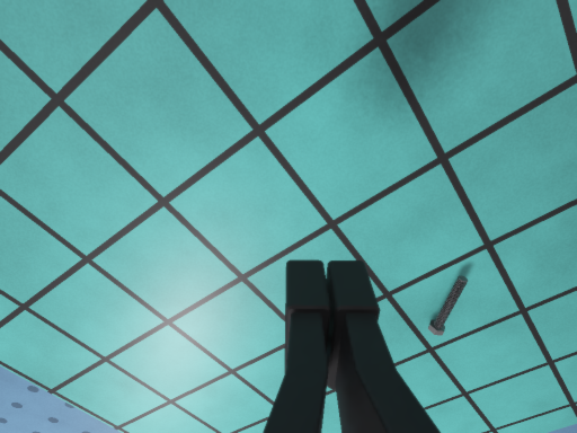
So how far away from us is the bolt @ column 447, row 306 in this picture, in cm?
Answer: 14.2
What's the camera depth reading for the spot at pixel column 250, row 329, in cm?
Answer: 15.6
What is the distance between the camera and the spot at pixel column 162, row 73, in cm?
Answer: 10.0
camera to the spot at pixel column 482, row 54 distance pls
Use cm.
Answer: 9.8
